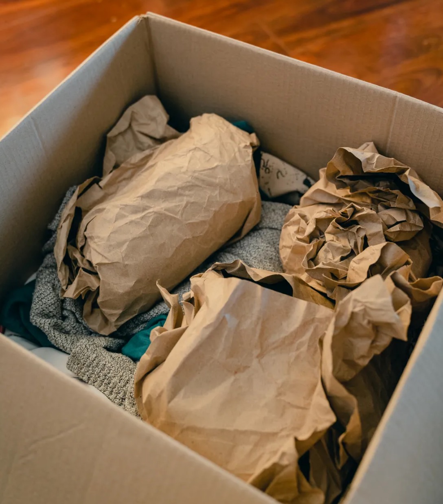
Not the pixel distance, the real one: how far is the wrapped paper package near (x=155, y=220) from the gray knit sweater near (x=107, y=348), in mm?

They're about 132 millimetres apart.

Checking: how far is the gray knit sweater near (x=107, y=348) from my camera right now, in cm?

Roughly 74.6 centimetres.

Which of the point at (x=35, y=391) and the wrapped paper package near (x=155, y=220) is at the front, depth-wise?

The point at (x=35, y=391) is nearer the lens.

